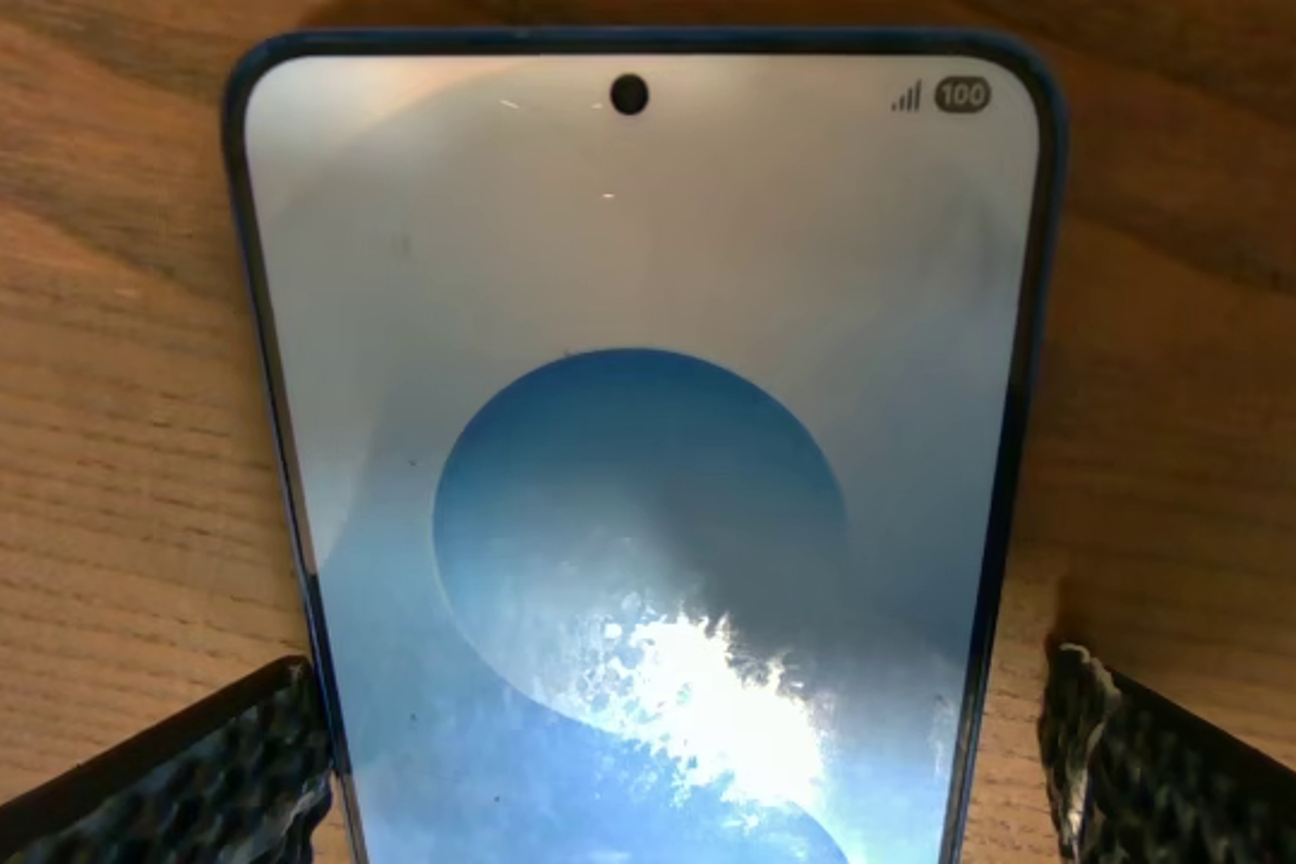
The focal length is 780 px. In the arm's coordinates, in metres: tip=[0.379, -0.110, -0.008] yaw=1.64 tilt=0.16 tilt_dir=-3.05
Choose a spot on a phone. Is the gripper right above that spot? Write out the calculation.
Phone: pixel (649, 255)
Where the gripper would land: (691, 709)
Gap right in the picture ≈ -0.004 m
Gap up in the picture ≈ 0.054 m
Picture right, in the arm's axes = (cos(yaw), sin(yaw)) = (cos(1.64), sin(1.64)) = (-0.069, 0.998)
Picture up, in the arm's axes = (-sin(yaw), cos(yaw)) = (-0.998, -0.069)
Move = gap right × picture right + gap up × picture up = -0.004 × (-0.069, 0.998) + 0.054 × (-0.998, -0.069) = (-0.054, -0.008) m
New position = tip + move = (0.379, -0.110) + (-0.054, -0.008) = (0.325, -0.118) m
Distance to move = √((-0.054)² + (-0.008)²) = 0.055 m
Lined up (within 0.02 m)? 0.055 ≥ 0.02, so no
